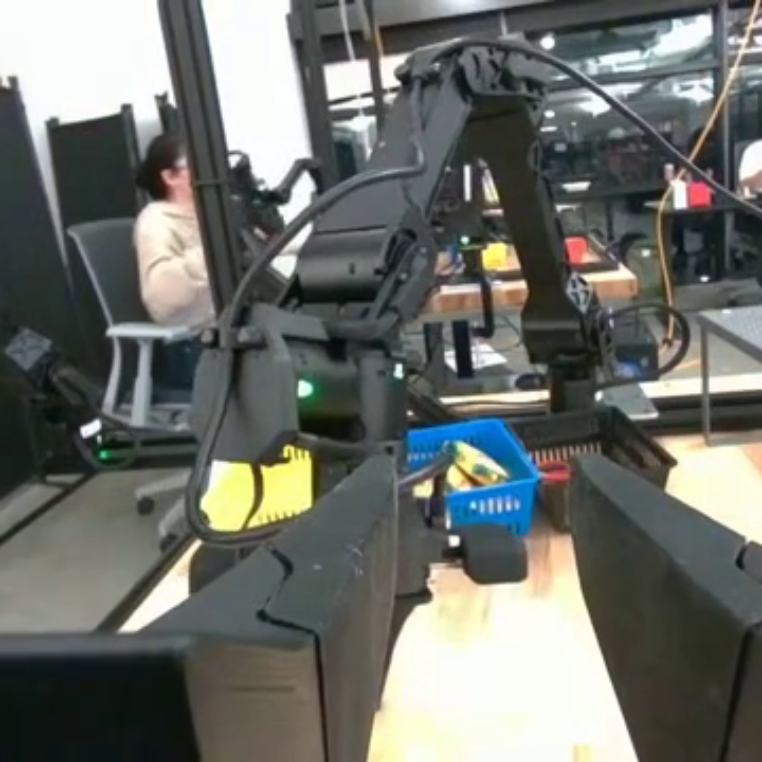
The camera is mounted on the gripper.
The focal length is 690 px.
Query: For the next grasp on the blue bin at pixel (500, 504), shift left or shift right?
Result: right
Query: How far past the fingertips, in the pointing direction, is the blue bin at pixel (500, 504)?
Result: 379 mm
